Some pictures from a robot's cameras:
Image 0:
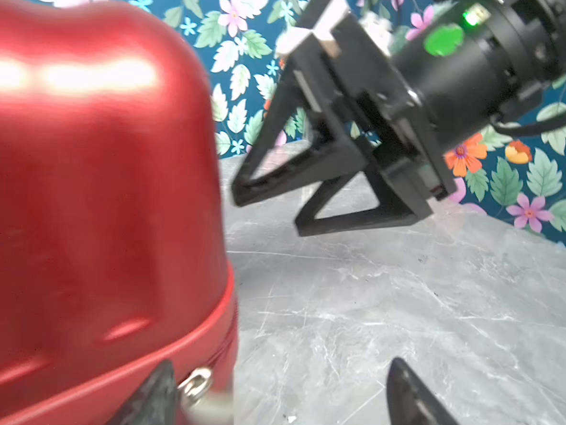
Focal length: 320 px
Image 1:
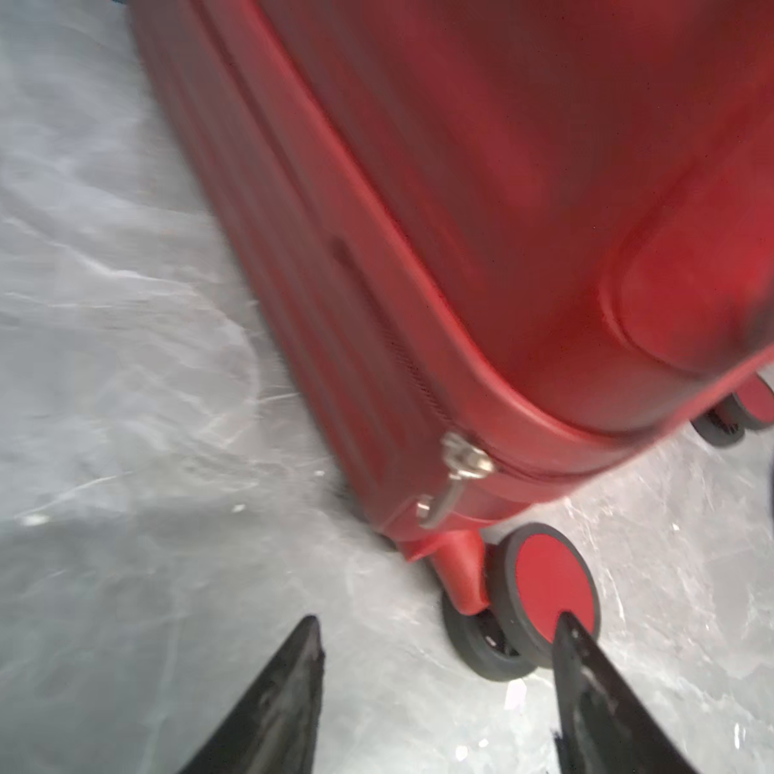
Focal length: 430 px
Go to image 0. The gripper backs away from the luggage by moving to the right.
